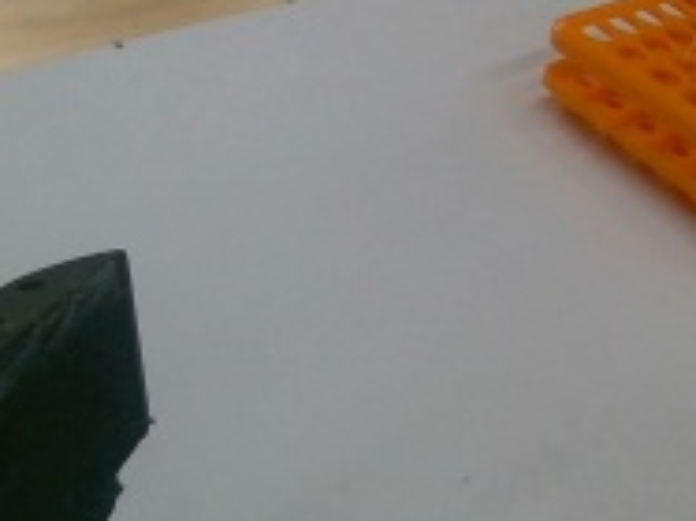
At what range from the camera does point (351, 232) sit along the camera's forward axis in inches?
13.37

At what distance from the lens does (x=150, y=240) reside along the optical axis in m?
0.323

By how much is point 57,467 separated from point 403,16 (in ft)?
1.447

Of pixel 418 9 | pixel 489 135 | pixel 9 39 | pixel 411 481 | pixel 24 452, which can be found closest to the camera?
pixel 24 452

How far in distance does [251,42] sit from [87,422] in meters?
0.382

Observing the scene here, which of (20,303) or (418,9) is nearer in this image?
(20,303)

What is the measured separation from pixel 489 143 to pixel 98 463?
1.110 feet

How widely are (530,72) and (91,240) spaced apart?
26.1cm

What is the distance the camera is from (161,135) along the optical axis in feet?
1.219

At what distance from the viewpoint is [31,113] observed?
0.372 m

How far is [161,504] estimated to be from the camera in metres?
0.245

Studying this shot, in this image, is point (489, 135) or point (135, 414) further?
point (489, 135)

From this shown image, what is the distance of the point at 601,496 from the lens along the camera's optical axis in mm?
260

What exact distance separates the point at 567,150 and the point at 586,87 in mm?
37

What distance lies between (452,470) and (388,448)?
2.2 centimetres

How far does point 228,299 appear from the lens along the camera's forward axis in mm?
305

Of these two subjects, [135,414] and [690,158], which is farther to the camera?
[690,158]

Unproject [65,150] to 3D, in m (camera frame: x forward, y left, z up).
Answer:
(0.357, 0.117, 0.046)

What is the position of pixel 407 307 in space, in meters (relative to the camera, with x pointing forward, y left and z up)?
(0.313, -0.024, -0.018)

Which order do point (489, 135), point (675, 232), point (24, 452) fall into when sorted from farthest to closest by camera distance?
1. point (489, 135)
2. point (675, 232)
3. point (24, 452)

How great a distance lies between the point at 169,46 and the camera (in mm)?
426

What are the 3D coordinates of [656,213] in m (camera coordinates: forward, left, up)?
(0.374, -0.149, 0.022)

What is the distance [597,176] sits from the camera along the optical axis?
0.390 meters
